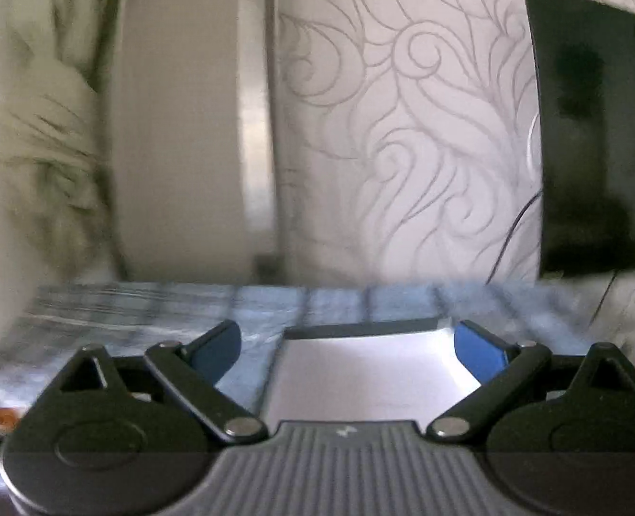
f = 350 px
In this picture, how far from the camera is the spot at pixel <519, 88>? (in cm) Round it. 53 centimeters.
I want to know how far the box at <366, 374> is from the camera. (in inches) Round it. Estimated at 13 inches.
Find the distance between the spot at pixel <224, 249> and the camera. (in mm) 650 millimeters or so.
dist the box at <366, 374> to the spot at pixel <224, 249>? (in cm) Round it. My estimate is 41 centimeters.
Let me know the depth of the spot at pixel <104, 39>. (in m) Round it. Estimated at 0.54 meters.
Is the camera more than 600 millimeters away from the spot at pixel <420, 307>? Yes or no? no
